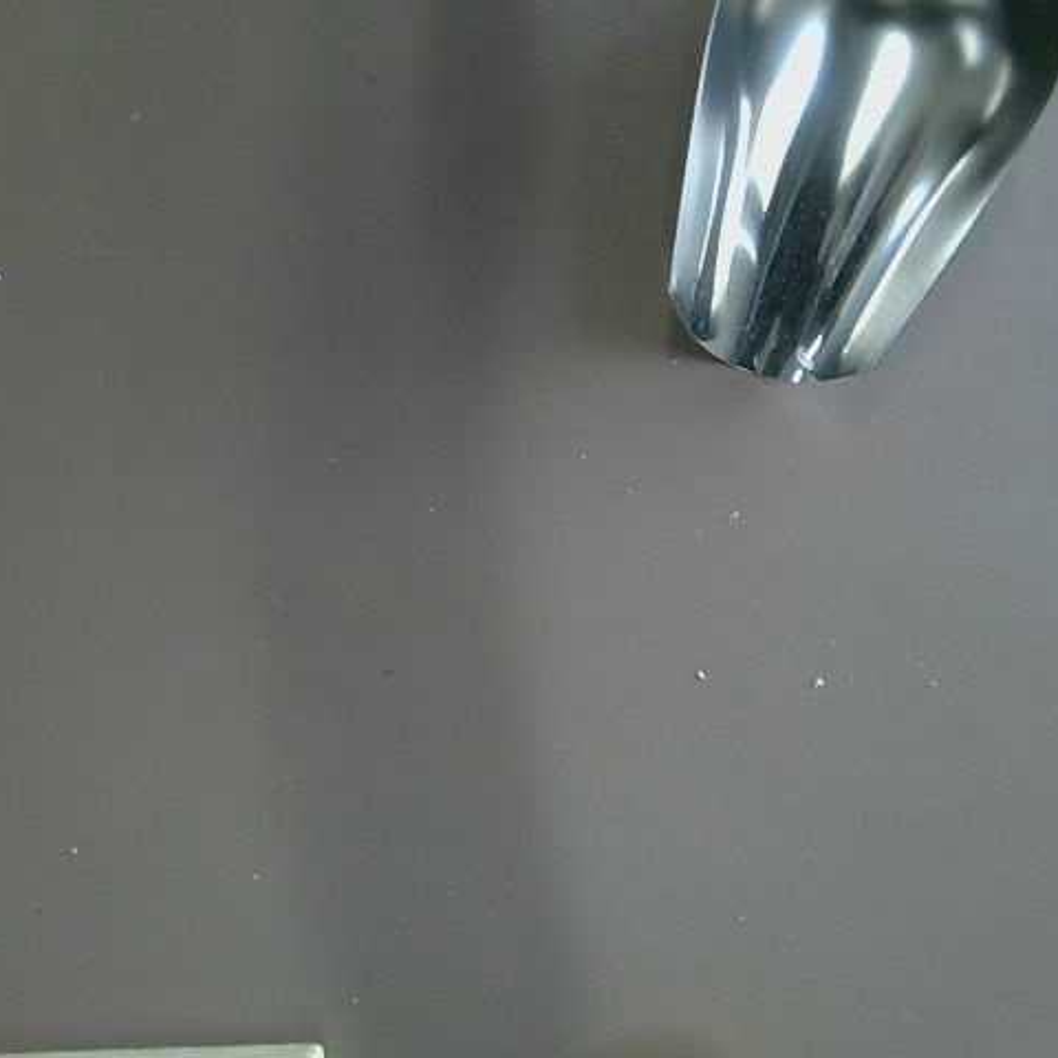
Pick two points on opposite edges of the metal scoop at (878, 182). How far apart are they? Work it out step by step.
Actual span ~ 8.9 cm
Endpoints: (685, 152), (986, 200)
Span in pixels = sqrt((986 - 685)**2 + (200 - 152)**2) = 305 px
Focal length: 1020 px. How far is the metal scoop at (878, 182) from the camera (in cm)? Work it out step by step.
Distance from the camera = focal length * actual span / span in pixels = 1020 * 8.9 / 305 = 29.8 cm
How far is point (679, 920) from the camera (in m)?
0.357
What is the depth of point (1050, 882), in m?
0.350
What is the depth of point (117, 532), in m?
0.348
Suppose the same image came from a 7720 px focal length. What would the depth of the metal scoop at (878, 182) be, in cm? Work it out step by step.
Distance from the camera = focal length * actual span / span in pixels = 7720 * 8.9 / 305 = 225.3 cm
